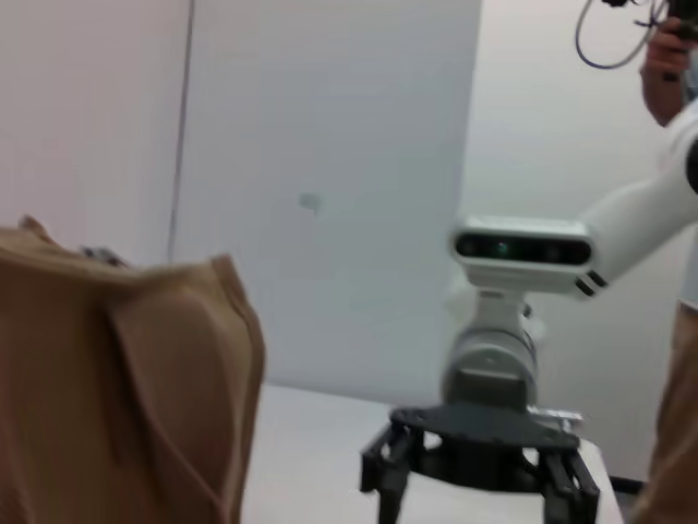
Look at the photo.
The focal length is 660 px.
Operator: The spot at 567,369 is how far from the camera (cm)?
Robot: about 213.9 centimeters
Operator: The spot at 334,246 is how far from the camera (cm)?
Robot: about 102.0 centimeters
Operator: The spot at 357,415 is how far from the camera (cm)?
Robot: about 94.7 centimeters
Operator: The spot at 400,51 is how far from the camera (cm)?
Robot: about 97.9 centimeters
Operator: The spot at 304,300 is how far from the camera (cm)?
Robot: about 103.4 centimeters
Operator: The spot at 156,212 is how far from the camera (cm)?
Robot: about 99.6 centimeters
